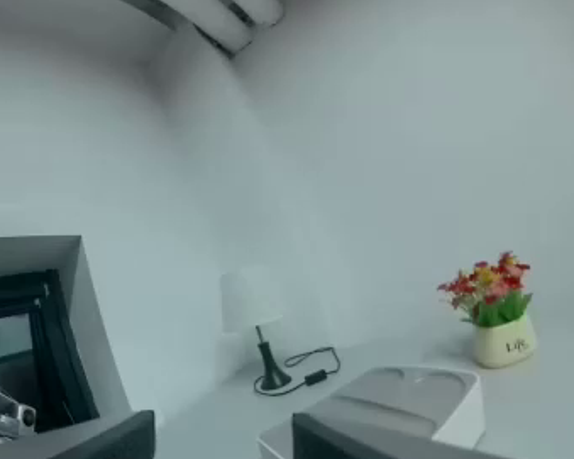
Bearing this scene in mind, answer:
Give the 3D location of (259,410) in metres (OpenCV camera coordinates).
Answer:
(-0.047, 0.439, 0.525)

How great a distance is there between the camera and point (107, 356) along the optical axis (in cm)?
52.3

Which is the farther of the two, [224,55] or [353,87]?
[224,55]

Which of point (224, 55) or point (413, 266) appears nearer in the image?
point (413, 266)

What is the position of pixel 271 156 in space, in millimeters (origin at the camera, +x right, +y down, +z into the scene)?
(-58, -311, 1117)

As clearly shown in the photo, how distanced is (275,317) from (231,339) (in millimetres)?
427

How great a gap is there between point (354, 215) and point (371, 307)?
34.5 cm

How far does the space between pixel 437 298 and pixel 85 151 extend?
1350mm

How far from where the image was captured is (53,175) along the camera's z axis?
1.946 ft

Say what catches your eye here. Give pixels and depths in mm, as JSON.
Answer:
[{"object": "tray", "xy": [385, 412], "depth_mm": 261}]

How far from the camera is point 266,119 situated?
1238 millimetres

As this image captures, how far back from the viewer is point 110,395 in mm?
518

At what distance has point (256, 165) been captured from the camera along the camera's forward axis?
3.590 ft

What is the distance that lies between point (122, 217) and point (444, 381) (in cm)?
93.7

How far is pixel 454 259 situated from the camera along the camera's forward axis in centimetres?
87.2

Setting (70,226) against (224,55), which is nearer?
(70,226)

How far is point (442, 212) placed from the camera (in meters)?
0.909

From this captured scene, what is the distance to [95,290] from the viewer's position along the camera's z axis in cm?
55.7
